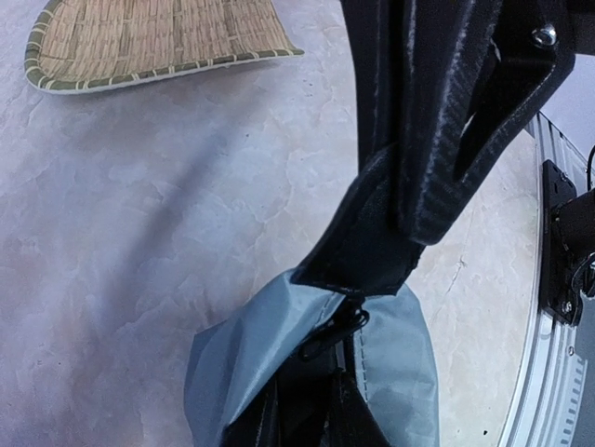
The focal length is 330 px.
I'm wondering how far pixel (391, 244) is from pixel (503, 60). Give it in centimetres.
5.9 centimetres

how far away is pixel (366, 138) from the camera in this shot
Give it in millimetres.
64 millimetres

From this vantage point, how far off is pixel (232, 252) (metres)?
0.188 metres

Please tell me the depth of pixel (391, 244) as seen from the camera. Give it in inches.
2.8 inches

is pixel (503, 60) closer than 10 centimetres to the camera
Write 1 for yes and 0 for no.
1

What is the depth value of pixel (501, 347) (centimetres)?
21.6 centimetres

